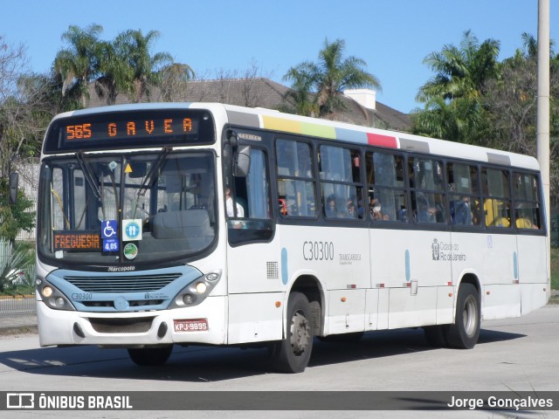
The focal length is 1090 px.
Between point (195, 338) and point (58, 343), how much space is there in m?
1.76

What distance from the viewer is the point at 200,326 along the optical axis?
12.0 meters

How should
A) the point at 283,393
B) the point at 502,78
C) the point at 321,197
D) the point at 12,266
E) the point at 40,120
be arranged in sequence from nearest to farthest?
the point at 283,393 → the point at 321,197 → the point at 12,266 → the point at 40,120 → the point at 502,78

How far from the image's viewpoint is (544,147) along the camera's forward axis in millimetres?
26078

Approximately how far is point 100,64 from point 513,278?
1527 inches

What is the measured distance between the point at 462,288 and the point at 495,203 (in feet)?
6.49

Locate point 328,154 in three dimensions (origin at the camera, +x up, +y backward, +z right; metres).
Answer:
(0.74, -14.55, 0.66)

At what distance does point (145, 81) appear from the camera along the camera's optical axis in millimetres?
53375

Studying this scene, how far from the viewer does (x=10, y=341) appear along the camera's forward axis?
18734mm

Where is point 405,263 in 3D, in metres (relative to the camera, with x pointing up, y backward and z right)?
(-0.79, -16.09, 1.86)

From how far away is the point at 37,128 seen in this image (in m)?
42.1

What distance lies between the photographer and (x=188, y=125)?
41.0 feet

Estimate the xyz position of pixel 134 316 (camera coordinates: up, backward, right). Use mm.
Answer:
(-1192, -12203, -1621)

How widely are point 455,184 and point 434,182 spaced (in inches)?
29.3

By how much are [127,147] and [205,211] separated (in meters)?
1.28

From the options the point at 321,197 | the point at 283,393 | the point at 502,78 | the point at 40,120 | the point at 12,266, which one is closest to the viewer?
the point at 283,393

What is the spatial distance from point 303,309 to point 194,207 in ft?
7.23

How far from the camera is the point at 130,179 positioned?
41.4 feet

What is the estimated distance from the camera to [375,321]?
15.2 m

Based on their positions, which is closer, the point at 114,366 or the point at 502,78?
the point at 114,366

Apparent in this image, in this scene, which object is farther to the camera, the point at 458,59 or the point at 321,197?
the point at 458,59

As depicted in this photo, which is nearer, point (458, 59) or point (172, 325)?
point (172, 325)

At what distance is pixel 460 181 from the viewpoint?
59.0ft
